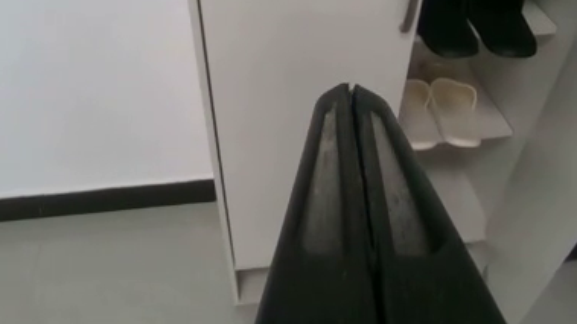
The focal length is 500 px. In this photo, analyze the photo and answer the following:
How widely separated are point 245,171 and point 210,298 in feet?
1.41

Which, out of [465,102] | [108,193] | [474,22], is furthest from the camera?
[108,193]

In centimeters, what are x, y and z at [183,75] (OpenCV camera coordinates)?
(-18.9, -15.8, 89.1)

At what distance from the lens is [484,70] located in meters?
0.89

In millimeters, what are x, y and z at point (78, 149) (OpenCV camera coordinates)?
(-412, -26, 990)

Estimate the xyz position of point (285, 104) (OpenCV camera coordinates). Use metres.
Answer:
(-0.004, -0.072, 0.603)

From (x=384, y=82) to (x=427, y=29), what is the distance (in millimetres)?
108

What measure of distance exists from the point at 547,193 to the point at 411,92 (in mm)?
276

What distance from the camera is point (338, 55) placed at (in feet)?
1.84

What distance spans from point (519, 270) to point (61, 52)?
88.8cm

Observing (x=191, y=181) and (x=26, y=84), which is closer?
(x=26, y=84)

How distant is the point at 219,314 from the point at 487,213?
0.56 meters

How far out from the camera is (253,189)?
71.5 cm

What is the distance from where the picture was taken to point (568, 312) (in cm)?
101.4

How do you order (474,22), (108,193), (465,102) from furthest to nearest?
(108,193) → (465,102) → (474,22)

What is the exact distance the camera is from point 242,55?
21.11 inches

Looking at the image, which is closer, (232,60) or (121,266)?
(232,60)

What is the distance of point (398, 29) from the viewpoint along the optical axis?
551 mm

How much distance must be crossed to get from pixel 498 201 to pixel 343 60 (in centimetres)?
51.8

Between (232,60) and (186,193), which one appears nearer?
(232,60)

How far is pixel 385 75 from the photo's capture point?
599 millimetres

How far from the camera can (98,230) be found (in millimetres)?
1095

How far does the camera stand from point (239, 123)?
0.61 metres
